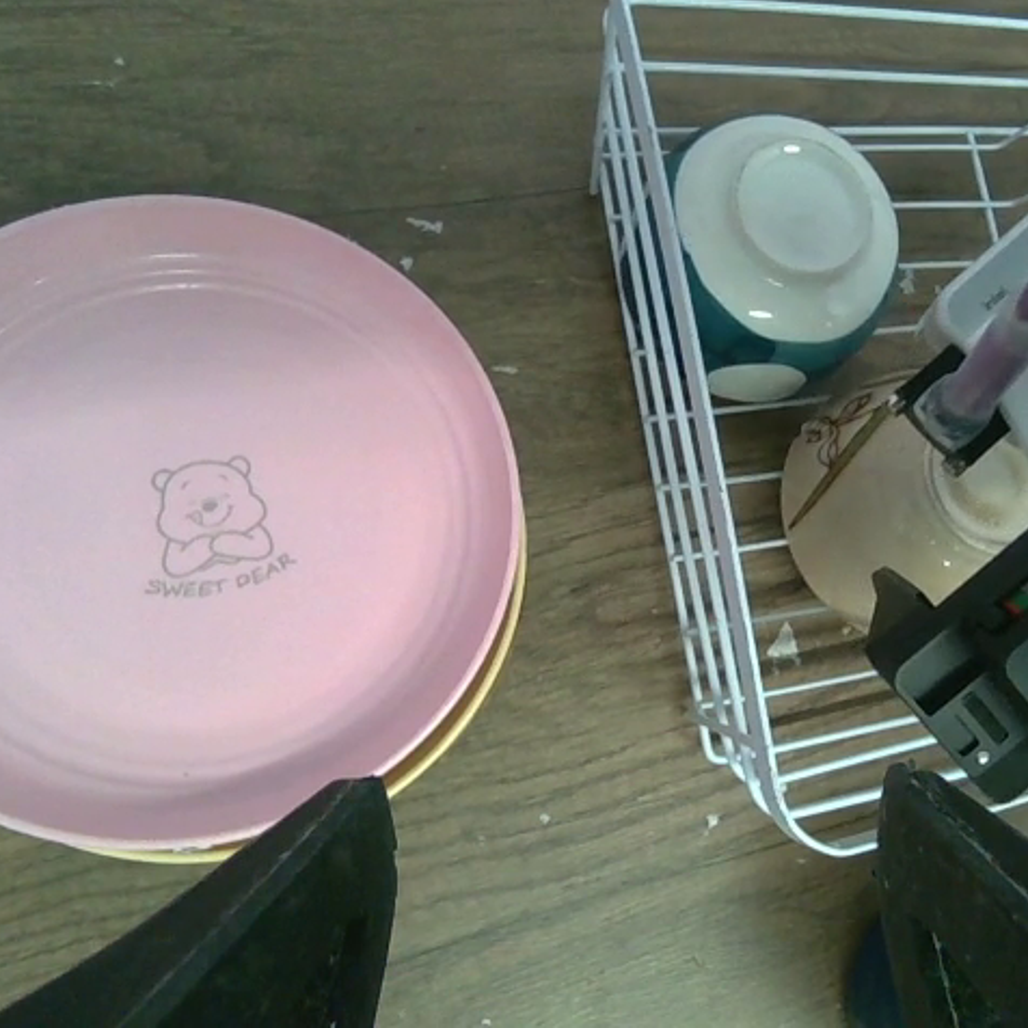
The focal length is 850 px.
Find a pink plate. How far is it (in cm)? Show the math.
Pixel: (225, 536)
Edges: (225, 201), (225, 841)
Size in pixels = 841 - 201 = 640 px
Physical size ≈ 19.7 cm
Distance from the camera = focal length * physical size / size in pixels = 850 * 19.7 / 640 = 26.2 cm
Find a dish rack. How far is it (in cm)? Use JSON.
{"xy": [791, 713], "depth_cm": 35.9}
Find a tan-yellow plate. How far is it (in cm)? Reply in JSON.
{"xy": [433, 748], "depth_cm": 28.0}
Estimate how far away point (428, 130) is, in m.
0.37
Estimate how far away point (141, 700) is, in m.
0.26
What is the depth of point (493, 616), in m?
0.28
